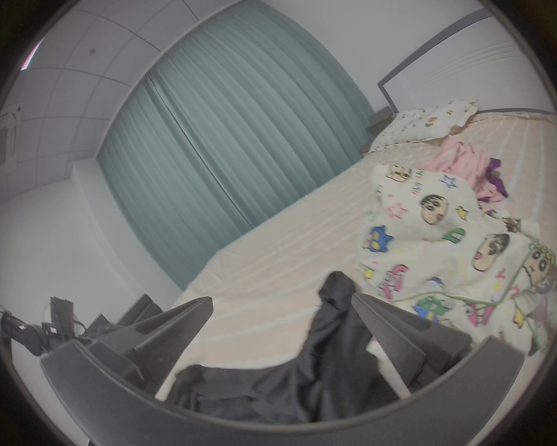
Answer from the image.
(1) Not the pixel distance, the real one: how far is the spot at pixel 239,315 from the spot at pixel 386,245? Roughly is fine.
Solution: 358 millimeters.
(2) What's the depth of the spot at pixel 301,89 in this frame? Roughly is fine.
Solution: 1108 millimeters.
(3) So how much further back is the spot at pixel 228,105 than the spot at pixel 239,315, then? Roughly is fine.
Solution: 843 millimeters.
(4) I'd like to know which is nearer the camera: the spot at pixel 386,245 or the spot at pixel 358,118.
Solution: The spot at pixel 386,245.
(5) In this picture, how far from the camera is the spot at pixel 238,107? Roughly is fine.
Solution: 1188 millimeters.
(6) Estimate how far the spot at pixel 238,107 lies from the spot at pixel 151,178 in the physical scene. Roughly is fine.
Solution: 1318 millimeters.
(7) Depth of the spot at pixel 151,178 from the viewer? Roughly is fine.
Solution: 1462 millimeters.
